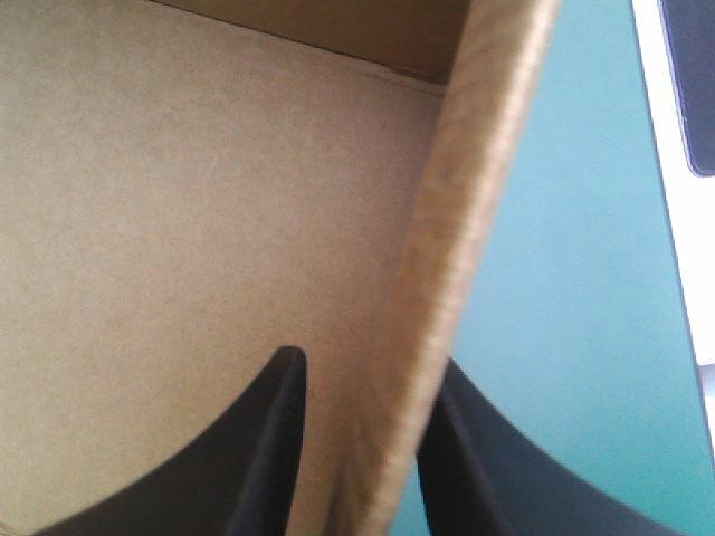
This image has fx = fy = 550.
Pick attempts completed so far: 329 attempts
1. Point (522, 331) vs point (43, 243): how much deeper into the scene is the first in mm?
about 64 mm
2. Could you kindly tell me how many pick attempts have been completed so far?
329 attempts
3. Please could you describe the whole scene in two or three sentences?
A plain brown surface, which looks like the inside of a cardboard box, fills the left side of the view, and a blurred brown edge runs diagonally down from the top. To the right is a smooth teal surface, with a white strip and part of a dark, rounded-corner shape beyond it. Two black, pointed gripper fingers reach in from the bottom.
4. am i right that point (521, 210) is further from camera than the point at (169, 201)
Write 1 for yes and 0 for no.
1
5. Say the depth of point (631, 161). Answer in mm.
about 248 mm
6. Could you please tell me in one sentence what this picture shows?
It is a close-up view of what looks like an open brown cardboard box on a teal surface, with two black gripper fingers at the bottom edge.
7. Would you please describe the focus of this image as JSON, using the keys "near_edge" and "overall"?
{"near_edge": "blurry", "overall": "partly soft"}
